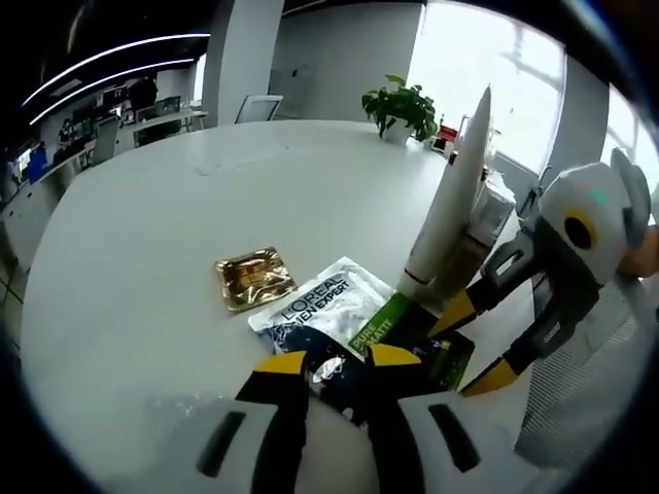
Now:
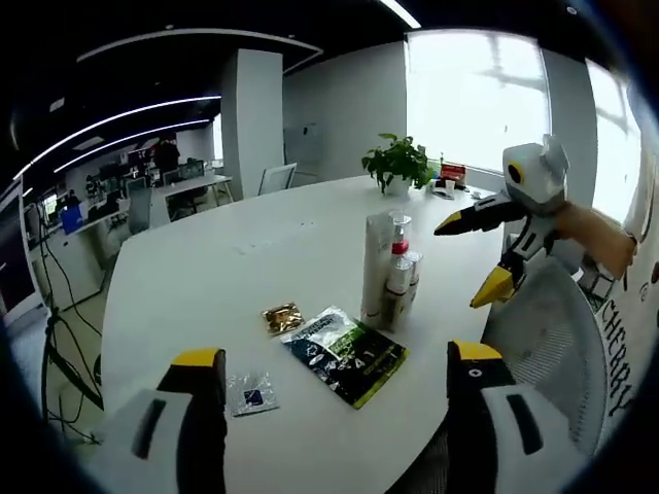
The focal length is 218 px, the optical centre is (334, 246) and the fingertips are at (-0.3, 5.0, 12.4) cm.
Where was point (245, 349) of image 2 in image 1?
[184, 337]
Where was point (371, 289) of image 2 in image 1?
[438, 237]
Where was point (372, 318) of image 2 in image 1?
[424, 286]
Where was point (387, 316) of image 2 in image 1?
[447, 283]
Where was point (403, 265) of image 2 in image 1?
[507, 197]
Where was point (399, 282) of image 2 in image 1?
[493, 226]
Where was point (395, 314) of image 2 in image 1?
[465, 283]
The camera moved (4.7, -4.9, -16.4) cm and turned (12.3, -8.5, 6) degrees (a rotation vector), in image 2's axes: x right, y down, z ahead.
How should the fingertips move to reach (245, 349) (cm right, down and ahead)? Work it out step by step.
In image 1: (184, 337)
Lens distortion: large, but it has little effect on this depth
With the camera's turn undone = (184, 337) rotated by (-12.3, 8.5, -6) degrees = (225, 402)
Parallax in y = 402 - 349 = 53 px
Pixels from centre = 402 - 246 = 156 px
Depth = (focal length × move down - pixels from centre × move ahead) / parallax = (218 × (-4.9) - 156 × (-16.4)) / 53 = (-1068.2 - (-2558.4)) / 53 = 1490.2 / 53 = 28.1 cm
Right of the camera ≈ -13.3 cm
Down from the camera ≈ 15.5 cm
From the fingertips = (right, down, depth) - fingertips = (-13.3, 15.5, 28.1) - (-0.3, 5.0, 12.4) = (-13.0, 10.5, 15.7) cm
Would closing now pinch that exact spot? no
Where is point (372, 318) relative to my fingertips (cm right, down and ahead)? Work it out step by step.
In image 1: (424, 286)
Lens distortion: small
With the camera's turn undone = (424, 286) rotated by (-12.3, 8.5, -6) degrees = (479, 329)
Parallax in x = 479 - 372 = 107 px
Pixels from centre = 479 - 334 = 145 px
Depth = (focal length × move right - pixels from centre × move ahead) / parallax = (218 × 4.7 - 145 × (-16.4)) / 107 = (1024.6 - (-2378)) / 107 = 3402.6 / 107 = 31.8 cm
Right of the camera ≈ 5.8 cm
Down from the camera ≈ 11.1 cm
From the fingertips = (right, down, depth) - fingertips = (5.8, 11.1, 31.8) - (-0.3, 5.0, 12.4) = (6.1, 6.1, 19.4) cm
Would closing now pinch that exact spot? no
